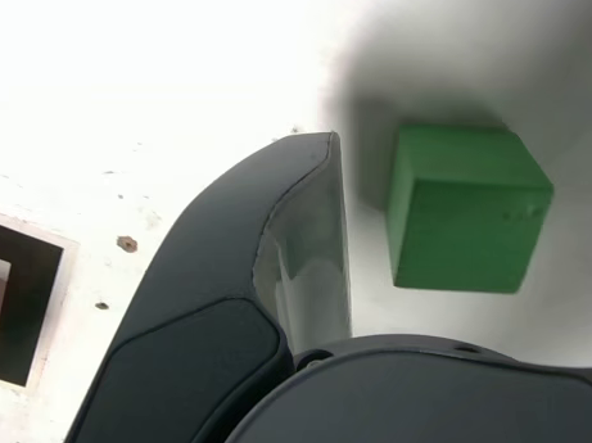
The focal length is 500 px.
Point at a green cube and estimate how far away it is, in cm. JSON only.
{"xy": [470, 195], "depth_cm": 13.9}
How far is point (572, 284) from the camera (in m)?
0.208
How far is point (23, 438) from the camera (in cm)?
26.8
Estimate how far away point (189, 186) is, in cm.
18.6
